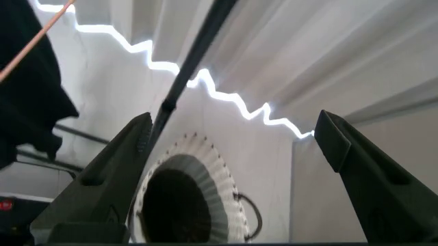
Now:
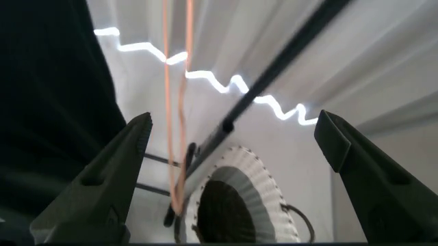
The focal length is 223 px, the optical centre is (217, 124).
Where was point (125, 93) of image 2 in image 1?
[82, 77]
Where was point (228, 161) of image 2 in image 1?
[184, 149]
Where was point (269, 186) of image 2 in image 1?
[223, 175]
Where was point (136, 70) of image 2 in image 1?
[96, 53]
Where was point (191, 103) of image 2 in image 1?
[154, 92]
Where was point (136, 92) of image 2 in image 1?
[94, 76]
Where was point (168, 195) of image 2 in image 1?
hidden
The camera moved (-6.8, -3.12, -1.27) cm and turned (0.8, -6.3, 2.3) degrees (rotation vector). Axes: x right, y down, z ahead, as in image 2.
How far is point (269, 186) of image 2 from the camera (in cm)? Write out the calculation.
In image 1: (223, 175)
Lens distortion: small
With the camera's turn undone = (223, 175) rotated by (-0.8, 6.3, -2.3) degrees = (250, 178)
Shift in x = 250 − 269 = -19 px
Pixels from centre = 250 − 217 = 33 px
Depth = (focal length × move right − pixels from centre × move ahead) / shift = (223 × (-6.8) − 33 × (-1.27)) / (-19) = (-1516.4 − (-41.91)) / (-19) = -1474.49 / (-19) = 77.6 cm
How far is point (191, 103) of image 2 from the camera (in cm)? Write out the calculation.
In image 1: (154, 92)
Lens distortion: small
With the camera's turn undone = (154, 92) rotated by (-0.8, 6.3, -2.3) degrees = (179, 98)
Shift in x = 179 − 191 = -12 px
Pixels from centre = 179 − 217 = -38 px
Depth = (focal length × move right − pixels from centre × move ahead) / shift = (223 × (-6.8) − (-38) × (-1.27)) / (-12) = (-1516.4 − 48.26) / (-12) = -1564.66 / (-12) = 130.4 cm
